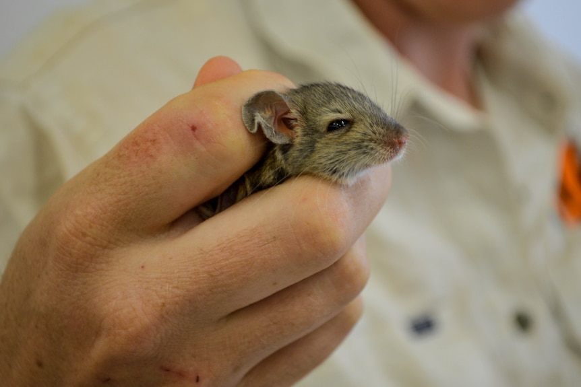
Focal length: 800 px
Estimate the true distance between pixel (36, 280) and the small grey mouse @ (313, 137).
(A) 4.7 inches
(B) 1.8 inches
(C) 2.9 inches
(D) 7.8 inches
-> C
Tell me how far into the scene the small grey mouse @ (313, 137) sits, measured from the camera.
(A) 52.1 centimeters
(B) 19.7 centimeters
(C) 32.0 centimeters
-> B
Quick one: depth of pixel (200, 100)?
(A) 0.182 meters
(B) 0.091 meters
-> A
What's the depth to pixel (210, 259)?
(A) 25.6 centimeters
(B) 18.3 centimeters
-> B
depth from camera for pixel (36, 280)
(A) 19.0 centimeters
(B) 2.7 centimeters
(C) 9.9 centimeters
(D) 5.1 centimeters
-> A
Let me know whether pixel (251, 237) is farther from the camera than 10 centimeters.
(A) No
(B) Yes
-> B
